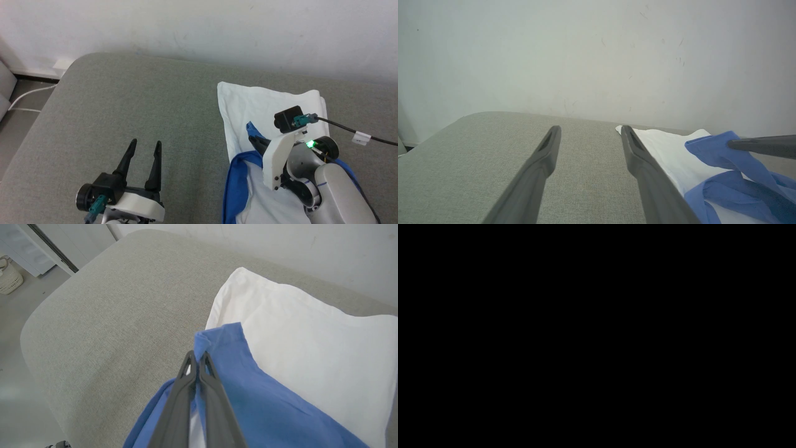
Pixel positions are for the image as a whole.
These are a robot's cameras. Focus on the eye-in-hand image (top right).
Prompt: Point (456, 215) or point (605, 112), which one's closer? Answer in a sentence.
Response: Of point (605, 112) and point (456, 215), nearest the camera position is point (456, 215).

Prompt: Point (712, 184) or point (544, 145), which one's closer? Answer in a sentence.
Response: Of point (544, 145) and point (712, 184), nearest the camera position is point (544, 145).

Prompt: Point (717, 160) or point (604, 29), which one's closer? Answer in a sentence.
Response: Of point (604, 29) and point (717, 160), nearest the camera position is point (717, 160).

